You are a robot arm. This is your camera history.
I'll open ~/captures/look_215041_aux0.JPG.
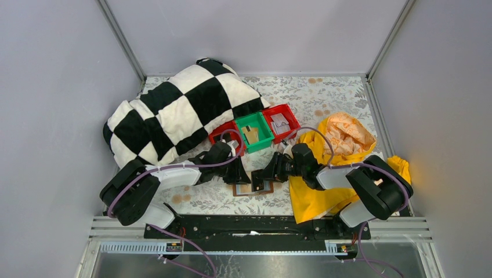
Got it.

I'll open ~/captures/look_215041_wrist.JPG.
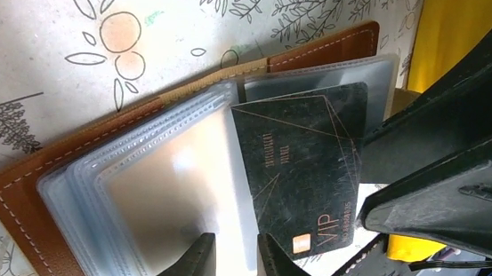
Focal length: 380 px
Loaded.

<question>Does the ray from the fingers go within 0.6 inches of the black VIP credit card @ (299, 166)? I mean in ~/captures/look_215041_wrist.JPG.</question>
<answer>nope</answer>
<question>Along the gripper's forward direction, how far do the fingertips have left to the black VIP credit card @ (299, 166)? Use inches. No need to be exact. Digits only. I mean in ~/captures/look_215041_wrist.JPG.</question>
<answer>1</answer>
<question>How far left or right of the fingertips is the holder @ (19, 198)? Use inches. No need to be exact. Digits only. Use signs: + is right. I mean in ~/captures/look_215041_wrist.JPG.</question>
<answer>-2</answer>
